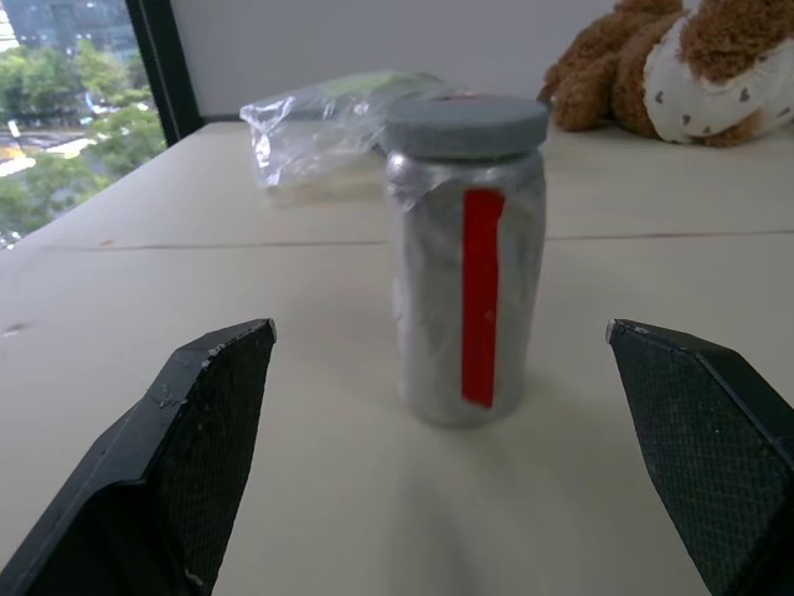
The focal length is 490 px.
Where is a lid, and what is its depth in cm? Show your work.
Location: (464, 126)
Edge pixels: (385, 128), (546, 128)
Apparent span = 546 - 385 = 161 px
Physical span ~ 4.2 cm
Distance = focal length * physical span / apparent span = 490 * 4.2 / 161 = 12.8 cm
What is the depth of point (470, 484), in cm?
14.6
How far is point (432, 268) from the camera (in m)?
0.141
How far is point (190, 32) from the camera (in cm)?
62.4
